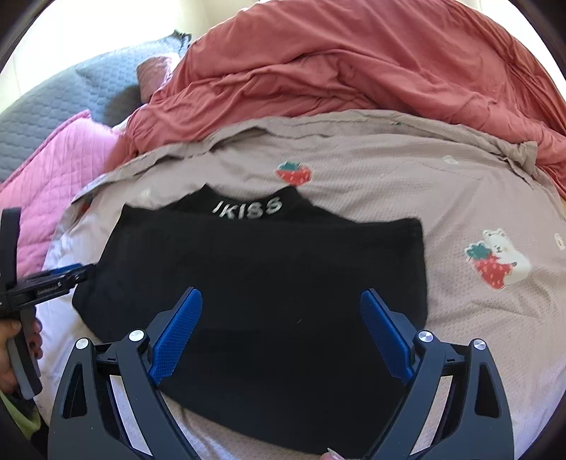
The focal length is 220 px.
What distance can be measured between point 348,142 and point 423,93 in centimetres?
21.6

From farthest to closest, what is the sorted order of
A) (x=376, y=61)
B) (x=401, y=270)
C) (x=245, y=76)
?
(x=245, y=76)
(x=376, y=61)
(x=401, y=270)

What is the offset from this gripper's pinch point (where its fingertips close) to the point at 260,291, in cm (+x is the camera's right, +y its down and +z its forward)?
(-2.0, 1.6, 6.3)

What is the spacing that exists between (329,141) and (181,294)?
12.96 inches

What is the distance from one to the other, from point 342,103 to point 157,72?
0.912 meters

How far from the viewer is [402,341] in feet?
0.226

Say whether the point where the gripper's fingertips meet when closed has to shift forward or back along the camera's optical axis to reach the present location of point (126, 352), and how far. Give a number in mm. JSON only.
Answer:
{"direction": "back", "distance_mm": 74}

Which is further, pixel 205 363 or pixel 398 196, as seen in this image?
pixel 398 196

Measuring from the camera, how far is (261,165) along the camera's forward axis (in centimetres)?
34.0

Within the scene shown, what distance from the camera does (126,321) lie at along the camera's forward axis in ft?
0.603

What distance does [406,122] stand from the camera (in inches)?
12.28

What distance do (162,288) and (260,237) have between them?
4.82 inches

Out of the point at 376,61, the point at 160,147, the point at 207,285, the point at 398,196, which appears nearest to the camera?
the point at 207,285

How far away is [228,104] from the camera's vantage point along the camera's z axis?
415 mm

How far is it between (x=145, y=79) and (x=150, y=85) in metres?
0.056

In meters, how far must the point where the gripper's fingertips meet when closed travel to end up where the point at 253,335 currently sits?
0.063

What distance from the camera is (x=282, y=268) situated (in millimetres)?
204

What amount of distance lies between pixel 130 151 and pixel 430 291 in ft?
2.808

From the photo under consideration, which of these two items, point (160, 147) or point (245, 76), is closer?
point (245, 76)

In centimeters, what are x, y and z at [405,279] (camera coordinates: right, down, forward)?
(10.8, 4.0, 16.3)

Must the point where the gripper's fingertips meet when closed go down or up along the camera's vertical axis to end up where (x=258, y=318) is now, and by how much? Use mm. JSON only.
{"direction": "down", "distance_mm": 36}

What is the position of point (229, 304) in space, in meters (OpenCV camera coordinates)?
(-0.047, 0.065, 0.186)

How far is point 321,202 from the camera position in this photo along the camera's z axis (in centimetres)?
26.0

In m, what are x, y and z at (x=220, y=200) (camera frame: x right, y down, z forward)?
(-0.085, -0.046, 0.292)

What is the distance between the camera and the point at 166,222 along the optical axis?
277 millimetres

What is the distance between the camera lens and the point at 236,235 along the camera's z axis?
0.801 ft

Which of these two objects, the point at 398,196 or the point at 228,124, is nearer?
the point at 398,196
